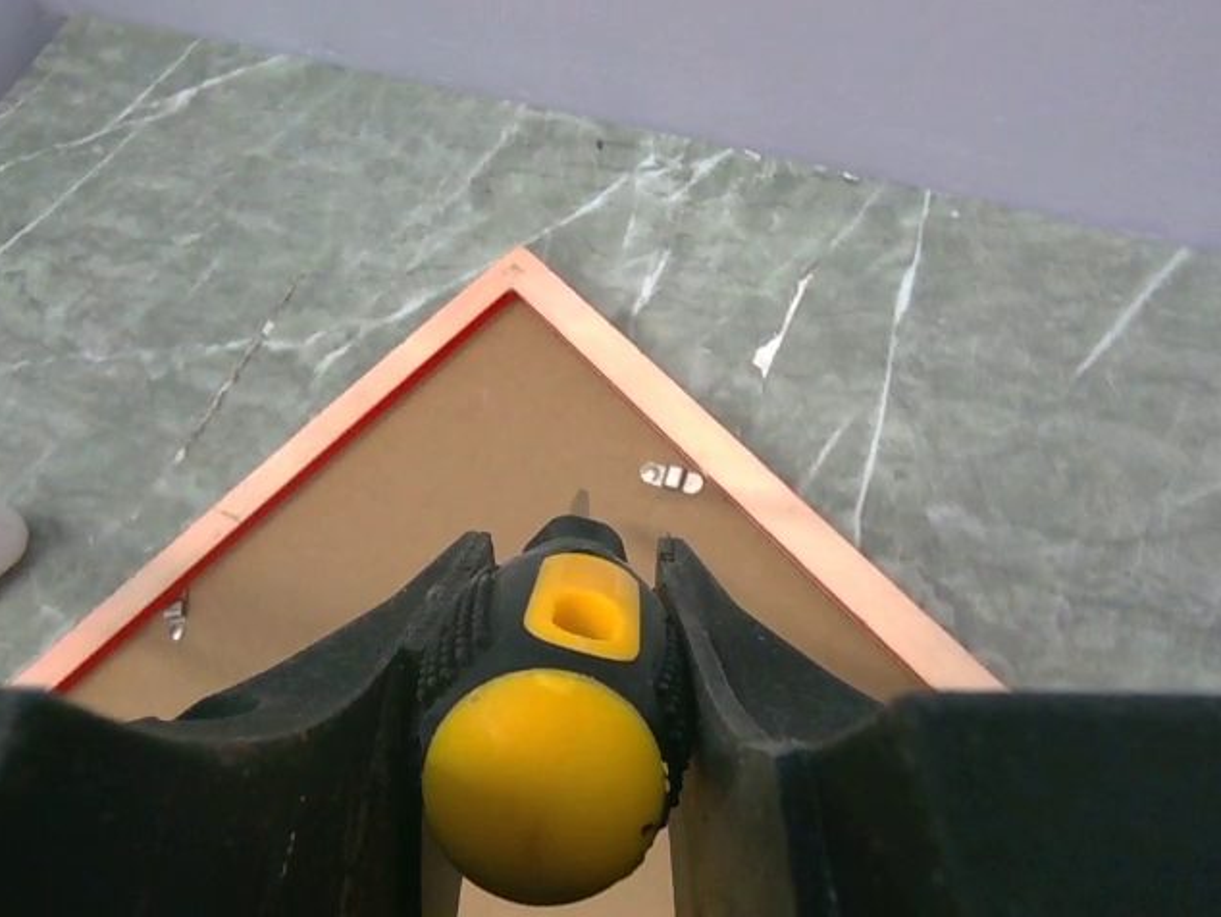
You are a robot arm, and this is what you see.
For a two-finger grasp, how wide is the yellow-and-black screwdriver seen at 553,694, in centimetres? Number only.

3.8

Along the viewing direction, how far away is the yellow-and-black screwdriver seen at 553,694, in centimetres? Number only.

8.8

